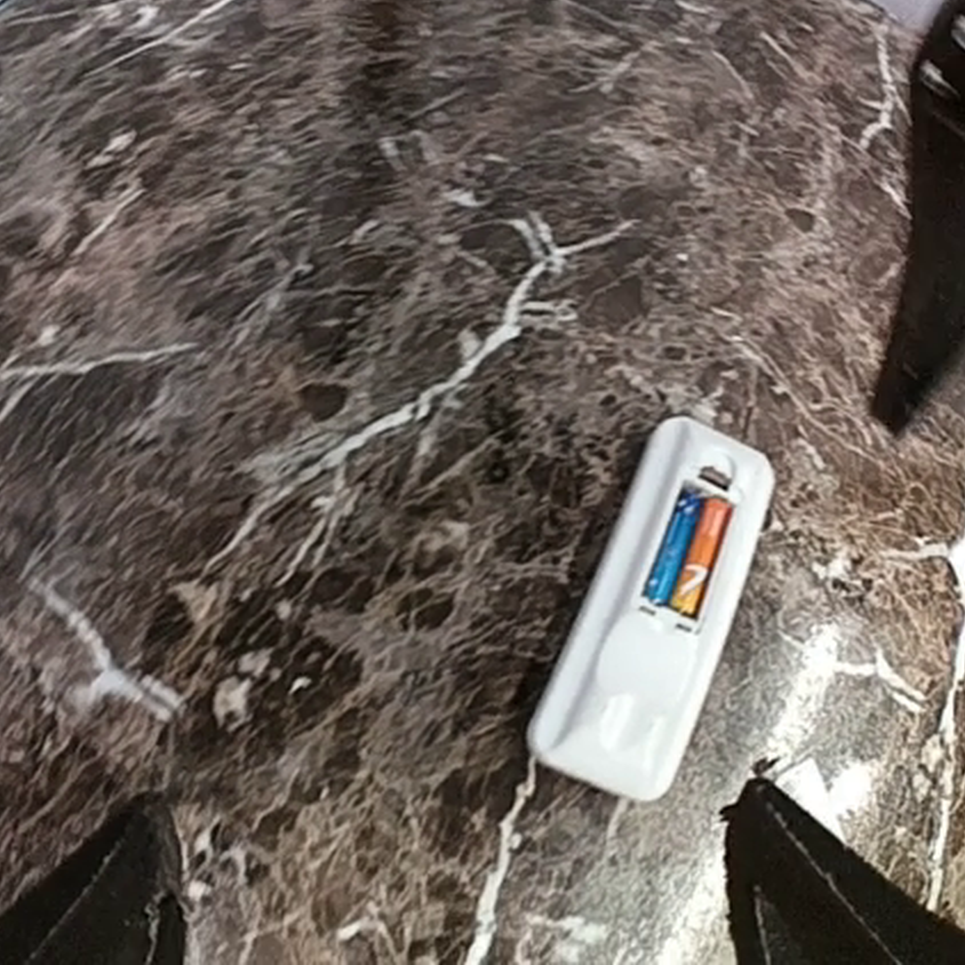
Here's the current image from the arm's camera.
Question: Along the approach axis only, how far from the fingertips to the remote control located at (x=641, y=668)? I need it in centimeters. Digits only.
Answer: 11.6

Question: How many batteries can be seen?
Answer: There are two batteries.

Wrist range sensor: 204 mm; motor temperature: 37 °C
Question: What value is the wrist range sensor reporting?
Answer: 204 mm

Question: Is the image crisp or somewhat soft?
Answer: Somewhat soft and grainy

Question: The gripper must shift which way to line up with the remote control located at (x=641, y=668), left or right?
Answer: right

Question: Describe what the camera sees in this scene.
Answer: A white remote control lies face down on a dark brown marbled surface with pale veins. Its battery compartment is open, showing the batteries inside. Dark gripper parts are visible at the edges of the view.

